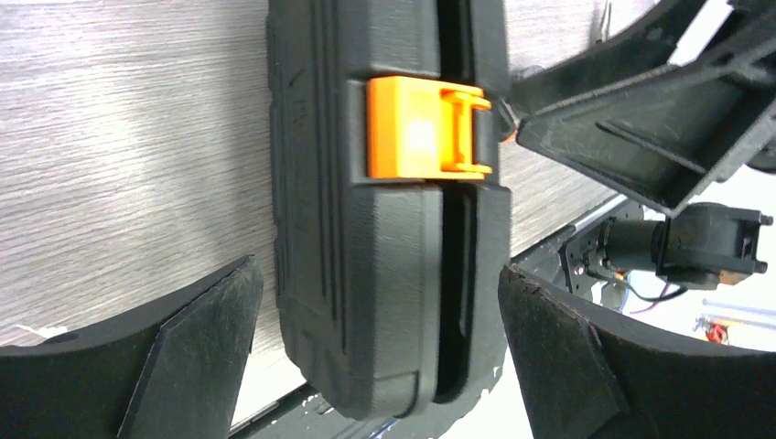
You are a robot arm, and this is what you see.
To back the gripper away from the latch @ (412,138) along the image's horizontal axis, should it move left or right?
Left

Is the latch @ (412,138) down or up from the case @ (367,229) as it appears in the image?
Up

Moving 2 centimeters along the pointing direction, do the gripper's fingertips overshoot the latch @ (412,138)? Yes or no?
No

